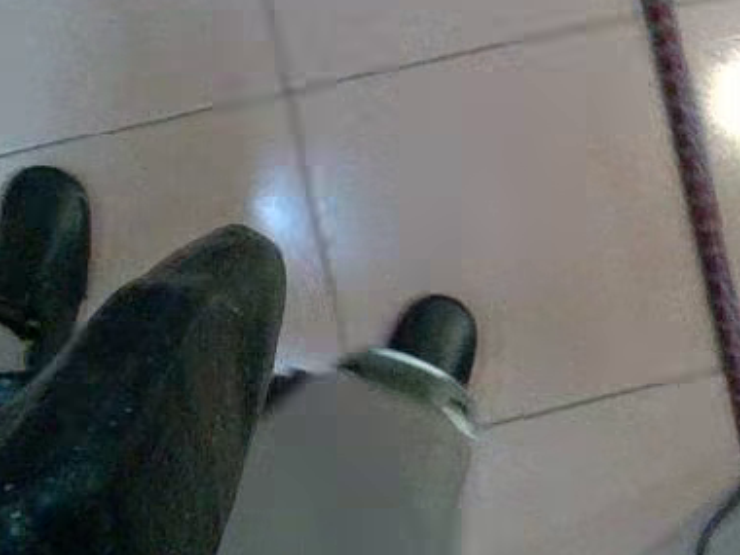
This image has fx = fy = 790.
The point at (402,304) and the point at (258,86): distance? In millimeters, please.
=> around 209 millimeters
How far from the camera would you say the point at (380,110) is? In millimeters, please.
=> around 617 millimeters
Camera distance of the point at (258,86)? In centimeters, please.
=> around 62.4 centimeters
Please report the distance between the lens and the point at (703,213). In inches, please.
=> around 23.5 inches
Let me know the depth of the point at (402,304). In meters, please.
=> around 0.637 meters
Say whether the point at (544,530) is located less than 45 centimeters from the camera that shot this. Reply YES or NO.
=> NO
